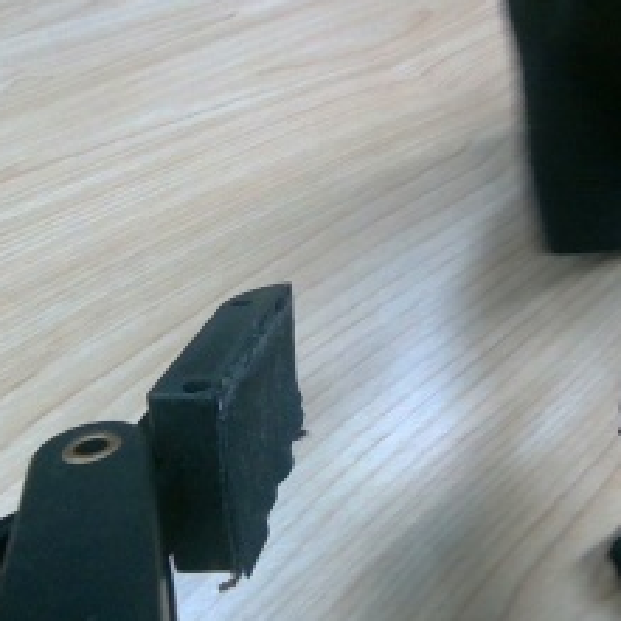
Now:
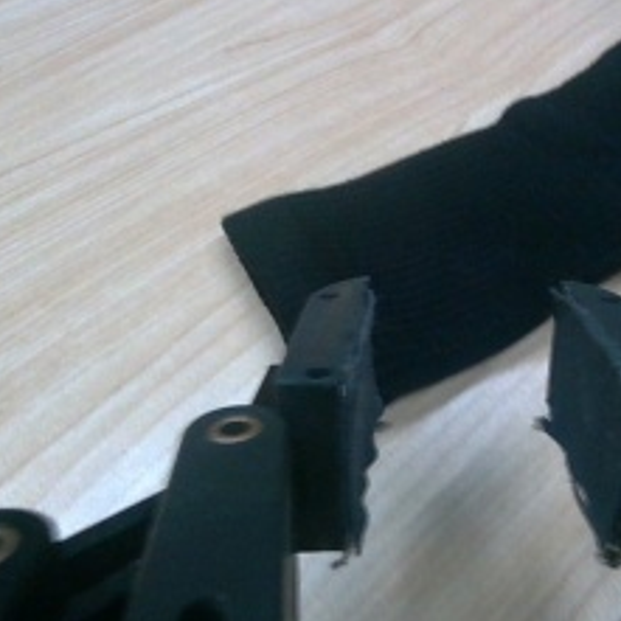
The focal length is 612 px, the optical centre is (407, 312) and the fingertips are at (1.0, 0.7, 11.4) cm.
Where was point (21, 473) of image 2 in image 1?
[68, 403]
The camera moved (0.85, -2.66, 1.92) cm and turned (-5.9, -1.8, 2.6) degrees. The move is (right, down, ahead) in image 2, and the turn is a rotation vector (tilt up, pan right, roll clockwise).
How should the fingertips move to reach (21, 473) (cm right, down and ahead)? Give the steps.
Same point in image 1: (68, 403)
Lens distortion: small
With the camera's turn undone = (68, 403) rotated by (5.9, 1.8, -2.6) degrees = (99, 353)
Shift in y = 353 - 473 = -120 px
Pixels from centre = 353 - 312 = 41 px
Depth = (focal length * move down - pixels from centre * move ahead) / shift = (612 * (-2.66) - 41 * 1.92) / (-120) = (-1627.92 - 78.72) / (-120) = -1706.64 / (-120) = 14.2 cm
Right of the camera ~ -9.1 cm
Down from the camera ~ 3.8 cm
Offset = (right, down, depth) - fingertips = (-9.1, 3.8, 14.2) - (1.0, 0.7, 11.4) = (-10.1, 3.1, 2.8) cm
If I closed now, would that point be between the fingertips? no
